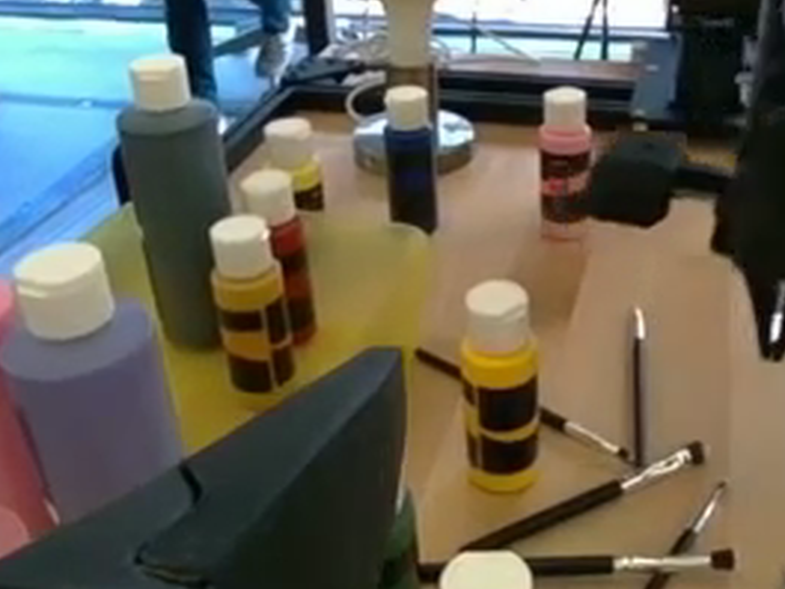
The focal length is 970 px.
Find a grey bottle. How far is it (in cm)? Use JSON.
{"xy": [168, 123], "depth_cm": 48.5}
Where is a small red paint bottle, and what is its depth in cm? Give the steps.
Position in the image: (266, 185)
Opposite edges: (262, 169), (305, 339)
Size in pixels = √((305 - 262)² + (339 - 169)²) = 175 px
Physical size ≈ 9.9 cm
Depth = focal length × physical size / size in pixels = 970 × 9.9 / 175 = 54.9 cm
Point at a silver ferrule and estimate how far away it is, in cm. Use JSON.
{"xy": [676, 462], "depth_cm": 46.2}
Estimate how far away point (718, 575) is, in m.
0.406
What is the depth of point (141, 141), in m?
0.484
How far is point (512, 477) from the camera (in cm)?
44.6
